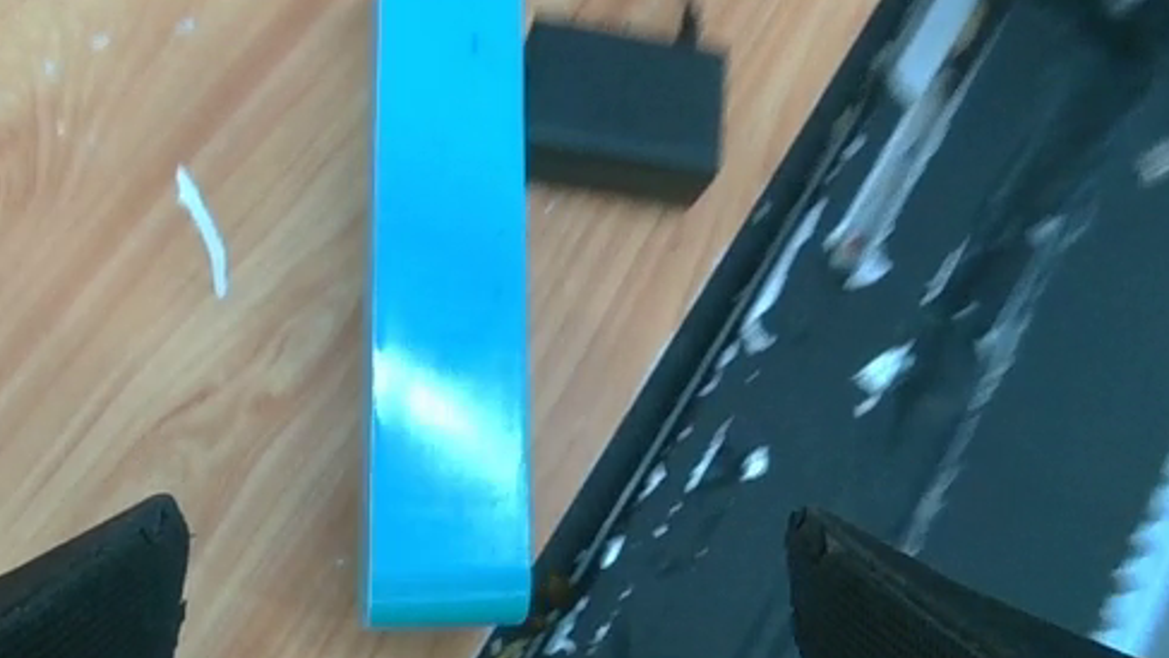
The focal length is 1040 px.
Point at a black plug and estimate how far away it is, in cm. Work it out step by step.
Pixel: (620, 87)
Opposite edges: (616, 190), (629, 35)
Apparent size = sqrt((629 - 616)^2 + (190 - 35)^2) = 156 px
Actual size ≈ 3.7 cm
Depth = focal length * actual size / apparent size = 1040 * 3.7 / 156 = 24.7 cm
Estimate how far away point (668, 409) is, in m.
0.257
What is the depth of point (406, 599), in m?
0.191
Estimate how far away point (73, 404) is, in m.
0.238
